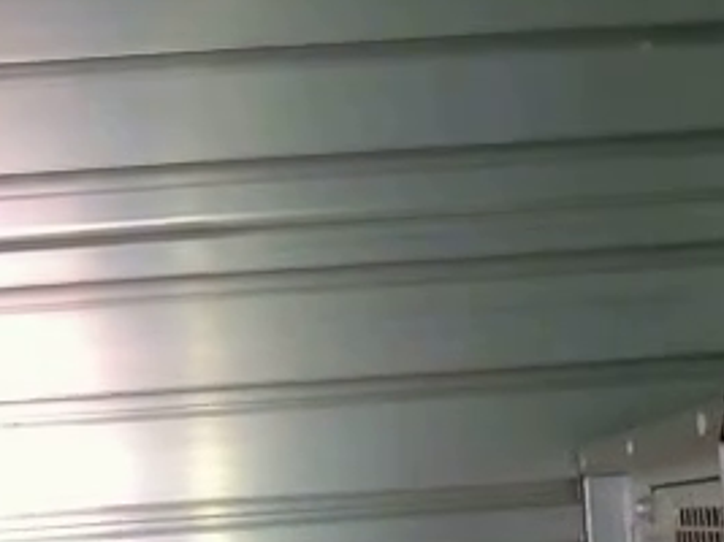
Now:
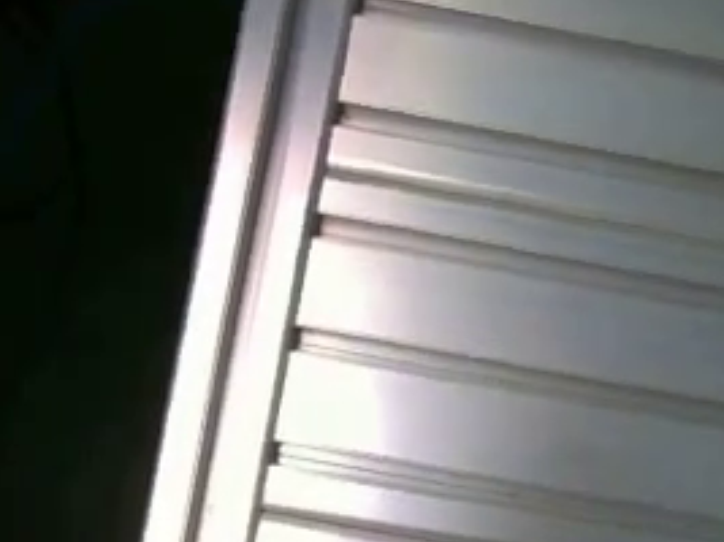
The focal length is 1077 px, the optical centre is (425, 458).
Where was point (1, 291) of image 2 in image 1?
out of view
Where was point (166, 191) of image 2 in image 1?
out of view
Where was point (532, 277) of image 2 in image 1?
out of view
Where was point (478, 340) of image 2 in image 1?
out of view
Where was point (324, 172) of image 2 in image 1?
out of view
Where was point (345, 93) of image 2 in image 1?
out of view
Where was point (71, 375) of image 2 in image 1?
out of view
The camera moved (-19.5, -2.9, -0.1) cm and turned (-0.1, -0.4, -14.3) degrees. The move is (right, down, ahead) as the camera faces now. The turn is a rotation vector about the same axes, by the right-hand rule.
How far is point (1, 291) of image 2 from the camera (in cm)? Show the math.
Same point in image 1: out of view, so can't triangulate
Depth ≈ 119.5 cm
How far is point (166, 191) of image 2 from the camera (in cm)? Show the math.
Same point in image 1: out of view, so can't triangulate
Depth ≈ 121.0 cm
